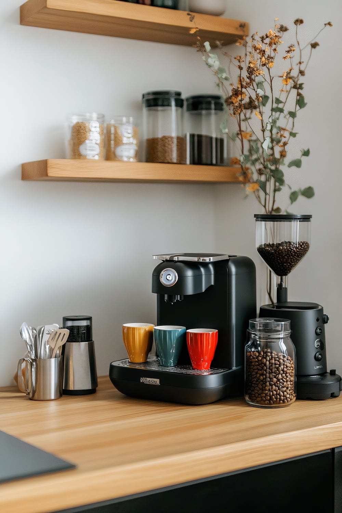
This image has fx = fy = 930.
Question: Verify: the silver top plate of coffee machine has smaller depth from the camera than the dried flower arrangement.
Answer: yes

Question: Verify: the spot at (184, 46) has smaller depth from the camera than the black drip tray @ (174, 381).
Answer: no

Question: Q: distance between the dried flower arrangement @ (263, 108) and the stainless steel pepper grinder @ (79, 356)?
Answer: roughly 0.82 m

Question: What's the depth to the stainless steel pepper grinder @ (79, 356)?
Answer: roughly 2.16 m

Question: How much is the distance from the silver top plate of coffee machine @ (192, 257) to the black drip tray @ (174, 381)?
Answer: roughly 0.28 m

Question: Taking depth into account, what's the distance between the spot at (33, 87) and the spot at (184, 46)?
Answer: roughly 0.47 m

